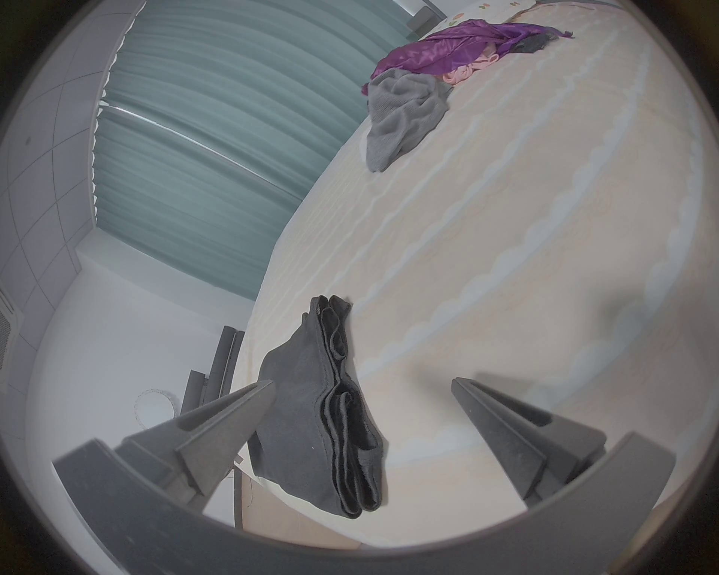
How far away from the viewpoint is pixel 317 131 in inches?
45.55

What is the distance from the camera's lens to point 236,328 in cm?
214.1

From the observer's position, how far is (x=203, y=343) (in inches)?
80.13

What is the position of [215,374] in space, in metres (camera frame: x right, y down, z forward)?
(-1.551, 0.941, 1.701)

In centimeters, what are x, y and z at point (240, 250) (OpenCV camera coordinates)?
(-125.7, -39.7, 184.7)

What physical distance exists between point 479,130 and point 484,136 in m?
0.017

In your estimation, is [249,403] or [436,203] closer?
[249,403]

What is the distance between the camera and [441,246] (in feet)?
0.518

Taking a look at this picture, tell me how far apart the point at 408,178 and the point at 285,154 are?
4.817ft

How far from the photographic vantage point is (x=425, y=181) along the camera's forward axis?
0.682ft

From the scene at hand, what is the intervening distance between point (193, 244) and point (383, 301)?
2.418m

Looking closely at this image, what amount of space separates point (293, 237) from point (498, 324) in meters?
0.840

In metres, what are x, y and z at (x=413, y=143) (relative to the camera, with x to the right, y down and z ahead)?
(0.088, -0.232, 0.261)

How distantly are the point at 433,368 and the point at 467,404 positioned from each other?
0.158 feet

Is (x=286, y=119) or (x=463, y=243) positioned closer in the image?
(x=463, y=243)

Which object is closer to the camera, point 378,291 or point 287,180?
point 378,291

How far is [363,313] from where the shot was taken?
20.8 cm

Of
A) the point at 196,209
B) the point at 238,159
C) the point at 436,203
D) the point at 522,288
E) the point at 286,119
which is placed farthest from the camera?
the point at 196,209

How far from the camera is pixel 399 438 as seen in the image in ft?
0.382

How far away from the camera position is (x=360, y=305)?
0.218m

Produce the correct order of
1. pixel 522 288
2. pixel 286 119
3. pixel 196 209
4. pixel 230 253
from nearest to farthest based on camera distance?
1. pixel 522 288
2. pixel 286 119
3. pixel 196 209
4. pixel 230 253

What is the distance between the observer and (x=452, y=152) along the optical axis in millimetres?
187
